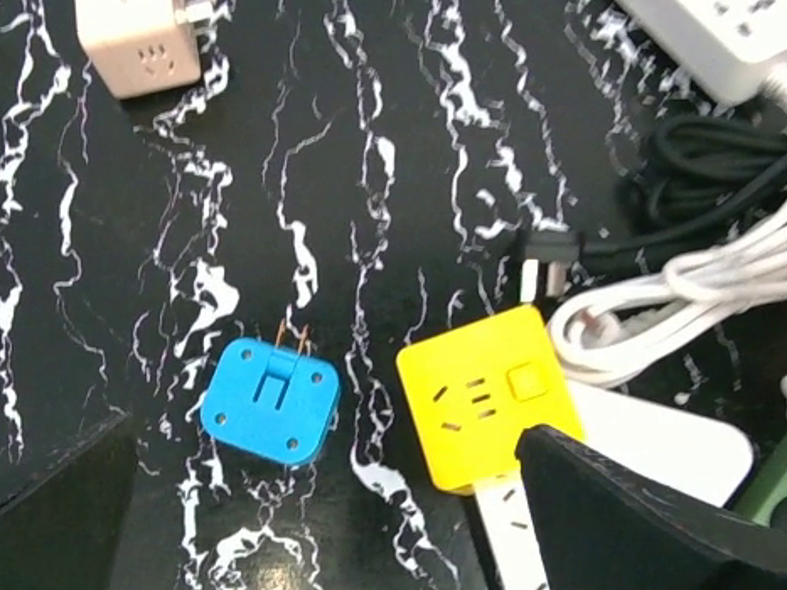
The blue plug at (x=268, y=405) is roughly 0.065 m across.
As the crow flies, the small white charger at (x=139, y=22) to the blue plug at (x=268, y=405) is 0.231 m.
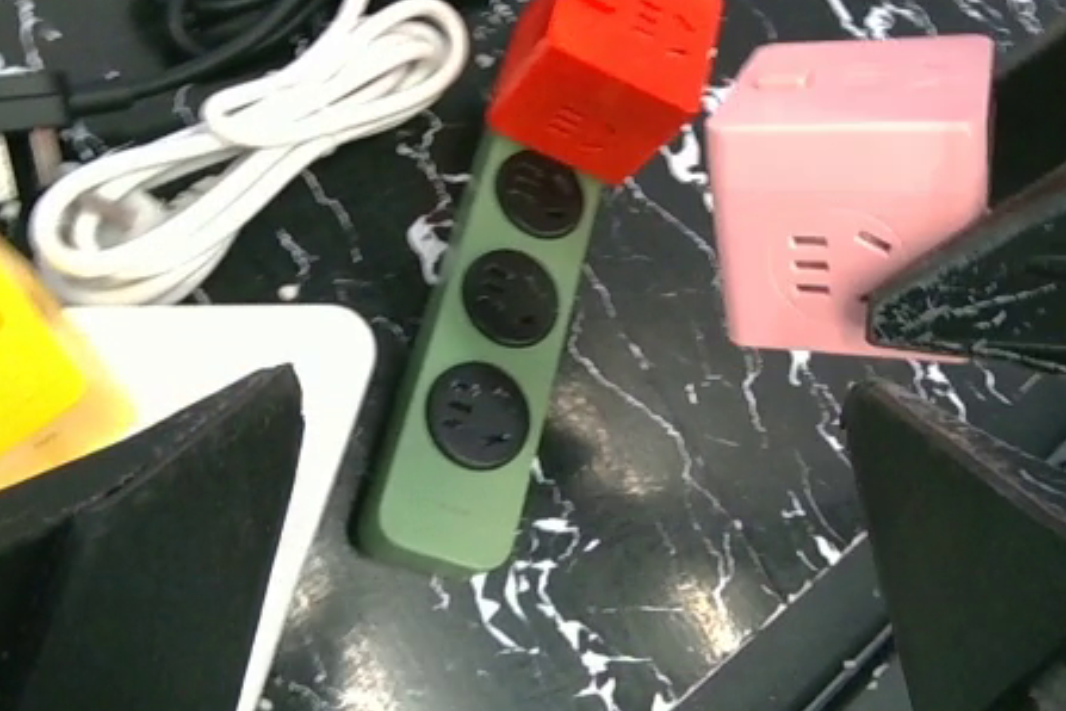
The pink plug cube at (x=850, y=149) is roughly 0.057 m across.
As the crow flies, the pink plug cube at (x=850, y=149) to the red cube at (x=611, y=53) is 0.133 m.
